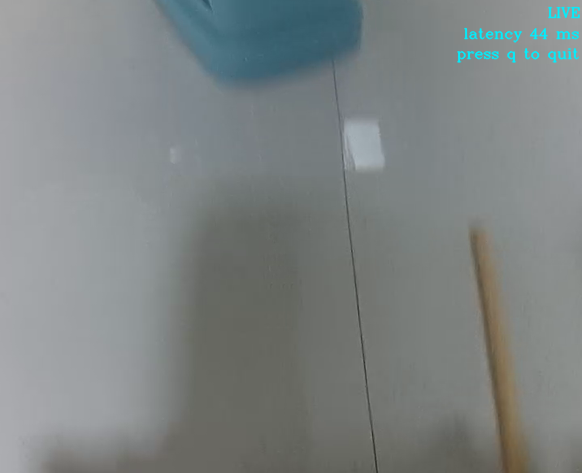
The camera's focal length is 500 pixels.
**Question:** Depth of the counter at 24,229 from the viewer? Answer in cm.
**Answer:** 17.8 cm

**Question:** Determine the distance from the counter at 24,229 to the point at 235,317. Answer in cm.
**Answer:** 9.5 cm

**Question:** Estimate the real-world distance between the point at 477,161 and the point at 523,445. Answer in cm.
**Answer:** 10.8 cm

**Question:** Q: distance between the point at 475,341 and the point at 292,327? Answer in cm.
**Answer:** 5.8 cm

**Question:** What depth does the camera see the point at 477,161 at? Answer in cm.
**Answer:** 18.7 cm

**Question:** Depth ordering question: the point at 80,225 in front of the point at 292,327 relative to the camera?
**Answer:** no

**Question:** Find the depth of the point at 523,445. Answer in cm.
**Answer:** 13.2 cm

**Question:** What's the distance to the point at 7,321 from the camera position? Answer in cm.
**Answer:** 15.9 cm

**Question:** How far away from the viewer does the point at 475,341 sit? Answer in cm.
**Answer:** 15.0 cm

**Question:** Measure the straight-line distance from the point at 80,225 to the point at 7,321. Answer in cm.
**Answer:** 4.4 cm

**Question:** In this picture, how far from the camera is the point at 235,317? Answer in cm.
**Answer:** 15.6 cm

